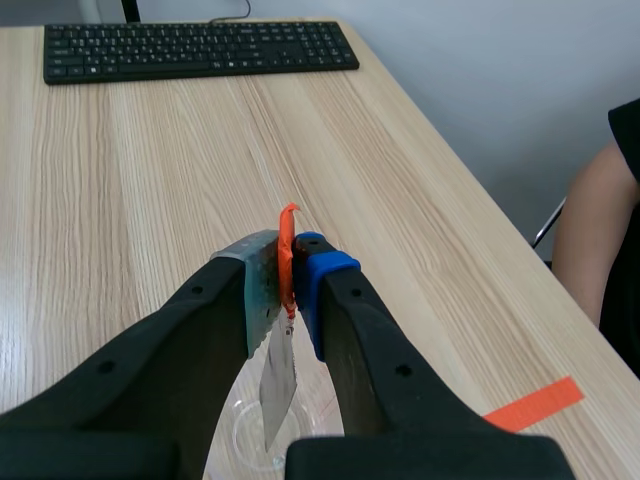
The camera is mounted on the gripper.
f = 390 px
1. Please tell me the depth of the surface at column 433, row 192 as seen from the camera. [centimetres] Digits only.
45.8
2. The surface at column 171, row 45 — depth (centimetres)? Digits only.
52.8
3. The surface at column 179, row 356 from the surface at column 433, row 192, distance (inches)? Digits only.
16.6
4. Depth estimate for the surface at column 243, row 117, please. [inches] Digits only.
19.1
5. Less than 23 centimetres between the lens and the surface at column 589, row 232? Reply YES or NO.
NO
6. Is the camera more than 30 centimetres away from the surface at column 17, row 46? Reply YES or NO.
YES
